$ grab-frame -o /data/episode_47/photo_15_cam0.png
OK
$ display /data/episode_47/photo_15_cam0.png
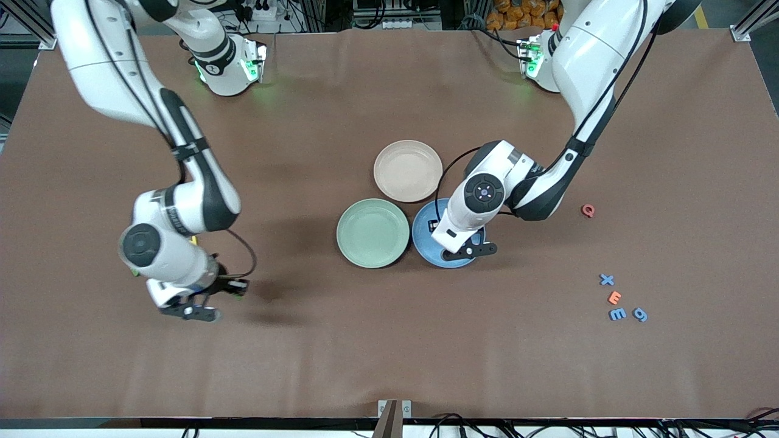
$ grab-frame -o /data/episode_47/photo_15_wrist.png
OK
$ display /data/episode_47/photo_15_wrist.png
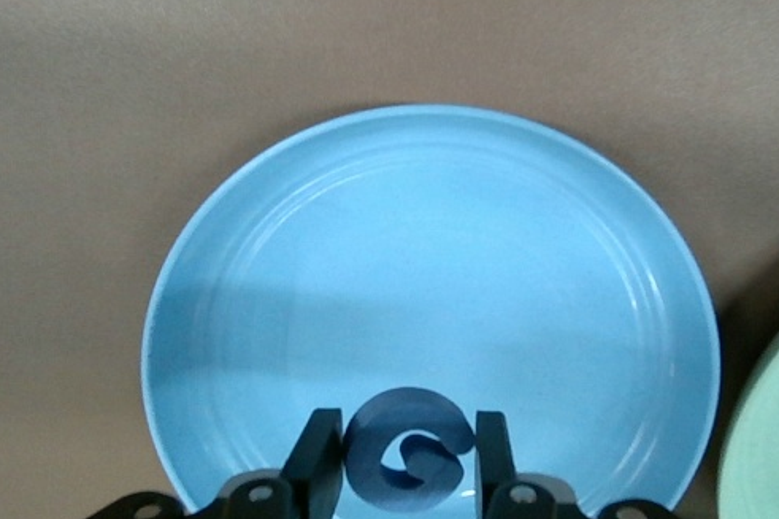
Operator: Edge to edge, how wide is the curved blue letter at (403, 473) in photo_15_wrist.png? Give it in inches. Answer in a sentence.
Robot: I'd say 1.2 inches.
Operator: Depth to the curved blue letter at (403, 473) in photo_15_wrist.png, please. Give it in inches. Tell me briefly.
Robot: Somewhere near 6.1 inches.
